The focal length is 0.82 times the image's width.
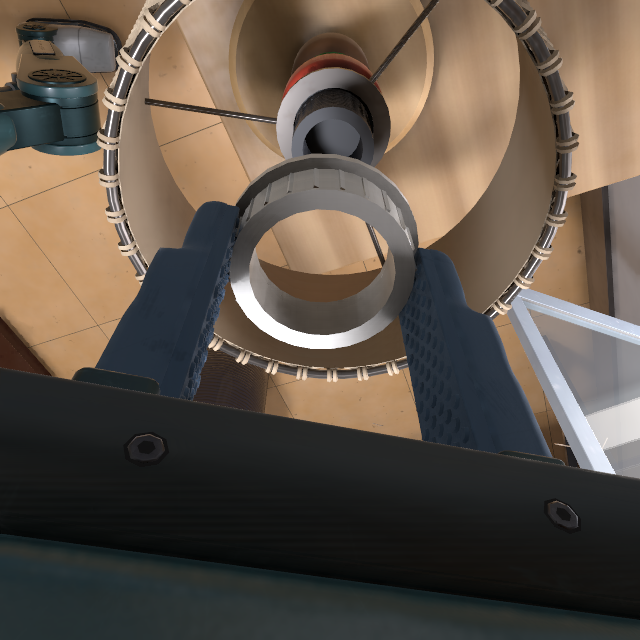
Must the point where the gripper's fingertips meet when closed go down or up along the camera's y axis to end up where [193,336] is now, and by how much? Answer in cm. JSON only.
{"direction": "down", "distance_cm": 2.1}

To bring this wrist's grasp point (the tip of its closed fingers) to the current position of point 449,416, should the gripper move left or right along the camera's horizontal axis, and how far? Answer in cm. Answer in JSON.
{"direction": "right", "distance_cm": 2.5}

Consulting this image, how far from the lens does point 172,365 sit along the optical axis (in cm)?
8.9

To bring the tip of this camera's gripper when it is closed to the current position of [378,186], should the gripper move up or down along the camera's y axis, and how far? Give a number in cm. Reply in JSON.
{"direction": "up", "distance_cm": 1.8}

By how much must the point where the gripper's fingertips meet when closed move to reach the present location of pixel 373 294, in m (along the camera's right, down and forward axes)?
(0.015, 0.010, 0.007)

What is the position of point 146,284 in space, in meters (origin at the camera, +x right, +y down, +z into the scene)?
(-0.034, -0.007, 0.104)

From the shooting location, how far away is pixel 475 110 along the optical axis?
43.1 centimetres

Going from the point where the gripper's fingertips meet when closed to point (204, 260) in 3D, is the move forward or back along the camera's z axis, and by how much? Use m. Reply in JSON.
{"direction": "back", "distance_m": 0.036}

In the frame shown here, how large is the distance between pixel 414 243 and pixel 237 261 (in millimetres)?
51

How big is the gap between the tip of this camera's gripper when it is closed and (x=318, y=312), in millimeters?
20

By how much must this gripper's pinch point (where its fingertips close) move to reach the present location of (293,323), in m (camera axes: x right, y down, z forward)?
(-0.009, 0.019, 0.004)

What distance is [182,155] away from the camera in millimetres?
1263

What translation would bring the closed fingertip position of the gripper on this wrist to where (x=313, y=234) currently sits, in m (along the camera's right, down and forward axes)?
(-0.007, -0.062, 0.346)

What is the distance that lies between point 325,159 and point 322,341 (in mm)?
51

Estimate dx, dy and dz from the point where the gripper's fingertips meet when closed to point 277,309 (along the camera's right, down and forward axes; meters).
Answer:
(-0.013, 0.015, 0.005)

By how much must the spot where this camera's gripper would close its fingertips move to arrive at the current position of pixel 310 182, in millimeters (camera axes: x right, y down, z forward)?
(-3, -16, -19)

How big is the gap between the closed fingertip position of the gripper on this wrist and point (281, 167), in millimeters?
28

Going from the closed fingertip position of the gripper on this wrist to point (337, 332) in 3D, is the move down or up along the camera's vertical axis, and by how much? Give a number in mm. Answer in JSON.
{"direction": "down", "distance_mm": 22}

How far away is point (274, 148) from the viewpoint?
1.374ft

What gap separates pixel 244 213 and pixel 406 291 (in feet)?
0.16
